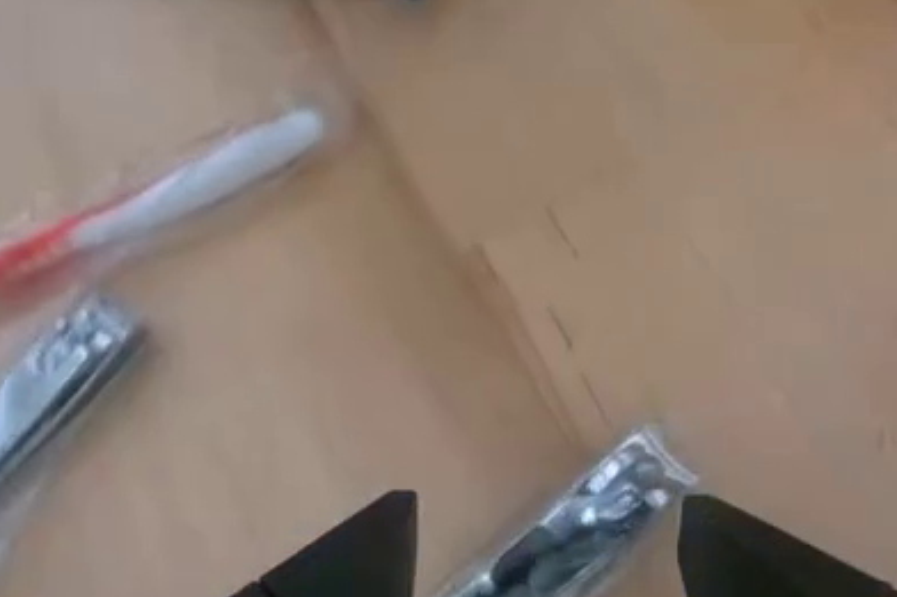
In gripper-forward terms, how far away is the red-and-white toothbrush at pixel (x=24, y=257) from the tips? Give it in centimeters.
Looks like 7.3 centimeters.

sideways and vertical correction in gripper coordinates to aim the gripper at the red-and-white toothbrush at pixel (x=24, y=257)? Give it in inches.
It's 4.6 inches left and 1.0 inches up.

